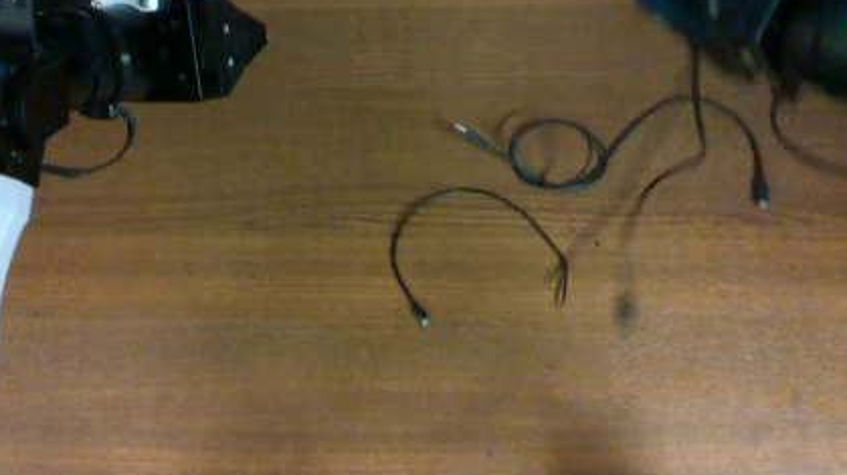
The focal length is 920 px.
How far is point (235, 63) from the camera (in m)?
0.600
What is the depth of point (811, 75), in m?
0.477
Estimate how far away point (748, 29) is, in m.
0.455
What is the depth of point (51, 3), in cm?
49.5
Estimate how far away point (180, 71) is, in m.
0.557
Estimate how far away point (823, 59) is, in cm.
46.4
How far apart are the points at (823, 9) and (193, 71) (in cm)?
34.3
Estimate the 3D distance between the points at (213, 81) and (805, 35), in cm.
33.2
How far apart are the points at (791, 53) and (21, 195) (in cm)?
39.1
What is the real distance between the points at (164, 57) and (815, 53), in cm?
35.9
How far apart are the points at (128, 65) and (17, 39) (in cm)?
8.3
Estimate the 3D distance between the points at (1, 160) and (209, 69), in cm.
17.1
